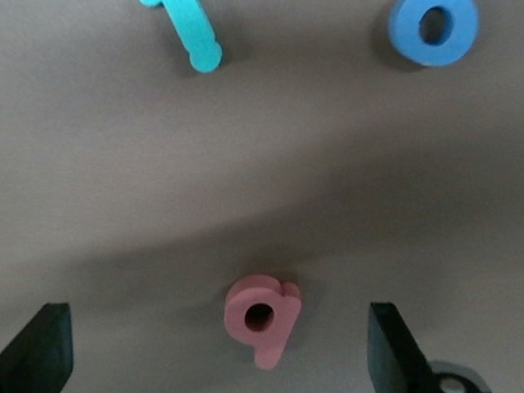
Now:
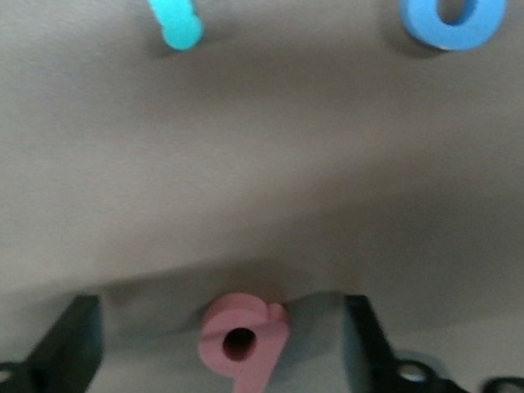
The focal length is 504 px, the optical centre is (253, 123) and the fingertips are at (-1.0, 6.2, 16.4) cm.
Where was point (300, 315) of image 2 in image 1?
[310, 290]
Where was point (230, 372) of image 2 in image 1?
[251, 341]
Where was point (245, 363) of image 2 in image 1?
[264, 333]
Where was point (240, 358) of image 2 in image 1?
[259, 329]
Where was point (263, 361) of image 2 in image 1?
[280, 331]
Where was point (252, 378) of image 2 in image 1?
[270, 346]
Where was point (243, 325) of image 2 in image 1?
[261, 301]
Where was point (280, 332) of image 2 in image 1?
[294, 306]
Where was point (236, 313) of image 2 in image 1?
[255, 291]
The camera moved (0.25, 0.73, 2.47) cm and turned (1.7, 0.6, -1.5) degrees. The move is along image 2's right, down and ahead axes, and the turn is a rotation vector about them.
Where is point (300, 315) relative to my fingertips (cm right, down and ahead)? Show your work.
In image 1: (310, 290)
Lens distortion: small
Corrected for the turn = (310, 290) rotated by (-1.7, -0.6, 1.5) degrees = (301, 308)
Parallax in y = 308 - 315 = -7 px, too small to triangulate
Depth by eye ≈ 15.6 cm
Right of the camera = (x - centre x) · depth / focal length = (300 - 253) · 15.6 / 504 = 1.5 cm
Down from the camera = (y - centre y) · depth / focal length = (315 - 123) · 15.6 / 504 = 5.9 cm
From the fingertips = (right, down, depth) - fingertips = (1.5, 5.9, 15.6) - (-1.0, 6.2, 16.4) = (2.5, -0.3, -0.8) cm
Would closing now pinch that exact spot? maybe
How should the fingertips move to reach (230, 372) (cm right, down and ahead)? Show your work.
In image 1: (251, 341)
Lens distortion: small, but there's too little parallax to triangulate reliably
Depth by eye ≈ 15.1 cm
Right of the camera = (x - centre x) · depth / focal length = (230 - 253) · 15.1 / 504 = -0.7 cm
Down from the camera = (y - centre y) · depth / focal length = (372 - 123) · 15.1 / 504 = 7.5 cm
From the fingertips = (right, down, depth) - fingertips = (-0.7, 7.5, 15.1) - (-1.0, 6.2, 16.4) = (0.3, 1.3, -1.3) cm
Would closing now pinch that exact spot? maybe
